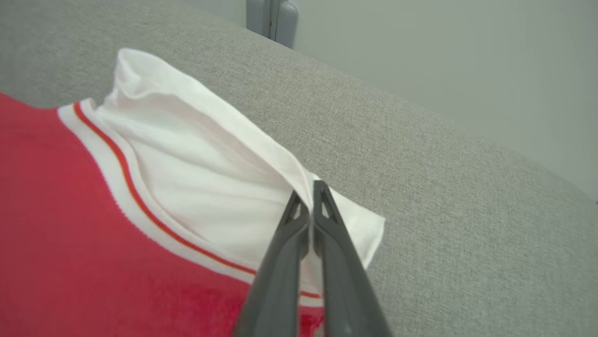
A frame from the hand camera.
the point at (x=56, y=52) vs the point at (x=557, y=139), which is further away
point at (x=557, y=139)

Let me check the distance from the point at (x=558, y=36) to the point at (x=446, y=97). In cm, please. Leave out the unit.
19.1

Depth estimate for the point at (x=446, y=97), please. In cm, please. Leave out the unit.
50.4

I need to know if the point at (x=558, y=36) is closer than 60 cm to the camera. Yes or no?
yes

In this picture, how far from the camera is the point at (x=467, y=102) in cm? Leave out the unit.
49.6

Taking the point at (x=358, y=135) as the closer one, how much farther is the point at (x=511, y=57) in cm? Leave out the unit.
19.2

